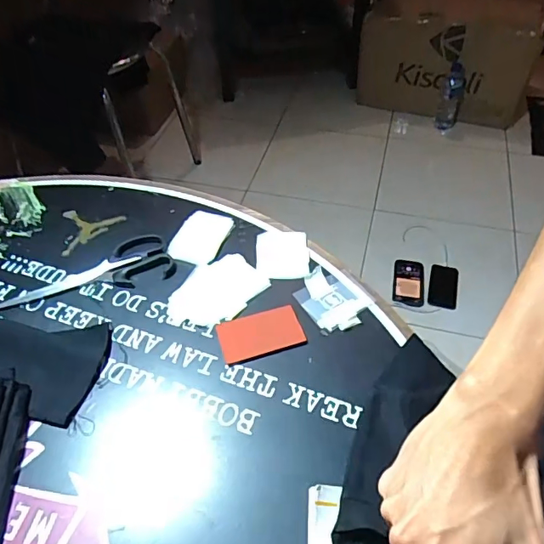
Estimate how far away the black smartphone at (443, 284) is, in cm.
124.8
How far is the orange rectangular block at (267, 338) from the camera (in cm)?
51.1
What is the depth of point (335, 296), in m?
0.539
